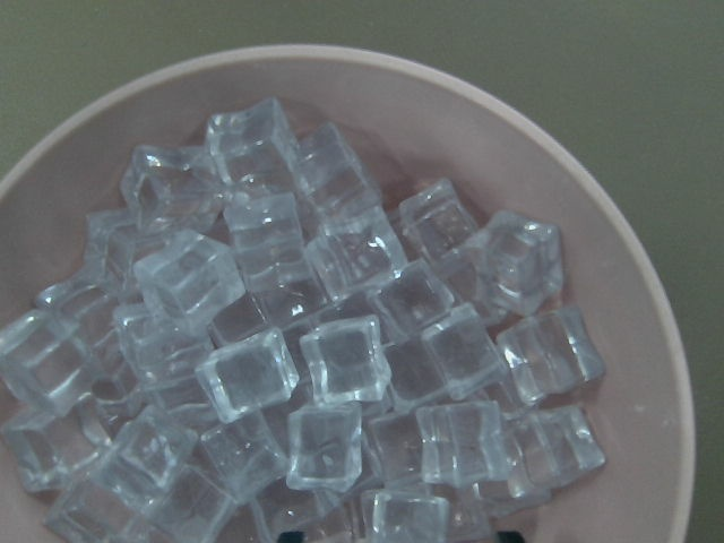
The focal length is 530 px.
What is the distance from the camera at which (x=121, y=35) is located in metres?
0.237

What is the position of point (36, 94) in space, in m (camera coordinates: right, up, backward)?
(-0.147, 0.081, -0.237)

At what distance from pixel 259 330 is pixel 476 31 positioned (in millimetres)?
165

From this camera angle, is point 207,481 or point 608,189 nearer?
point 207,481

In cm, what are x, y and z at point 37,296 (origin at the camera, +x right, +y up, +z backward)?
(-9.8, -0.7, -15.9)

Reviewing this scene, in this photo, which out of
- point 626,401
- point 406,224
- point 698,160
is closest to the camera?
point 626,401

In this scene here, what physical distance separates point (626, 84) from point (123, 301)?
0.727ft

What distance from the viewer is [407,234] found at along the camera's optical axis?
17.3 cm

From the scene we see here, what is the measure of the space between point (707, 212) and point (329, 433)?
189 millimetres

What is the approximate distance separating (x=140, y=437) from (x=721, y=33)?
0.284 metres

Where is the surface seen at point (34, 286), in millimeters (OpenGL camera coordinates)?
(-99, -4, -159)

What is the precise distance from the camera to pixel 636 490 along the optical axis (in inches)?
5.80

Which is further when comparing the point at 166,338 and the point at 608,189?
the point at 608,189

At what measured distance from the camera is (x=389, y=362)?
169 mm

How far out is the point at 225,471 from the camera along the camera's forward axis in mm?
164

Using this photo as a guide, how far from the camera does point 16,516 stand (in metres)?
0.158

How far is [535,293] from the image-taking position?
0.166 m

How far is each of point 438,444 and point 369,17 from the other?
0.182 metres

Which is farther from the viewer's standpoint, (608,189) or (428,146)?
(608,189)

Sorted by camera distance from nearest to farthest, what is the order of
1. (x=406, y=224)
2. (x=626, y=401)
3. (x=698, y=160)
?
(x=626, y=401) → (x=406, y=224) → (x=698, y=160)

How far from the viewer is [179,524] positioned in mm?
161

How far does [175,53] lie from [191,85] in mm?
115

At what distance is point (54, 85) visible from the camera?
23.7cm
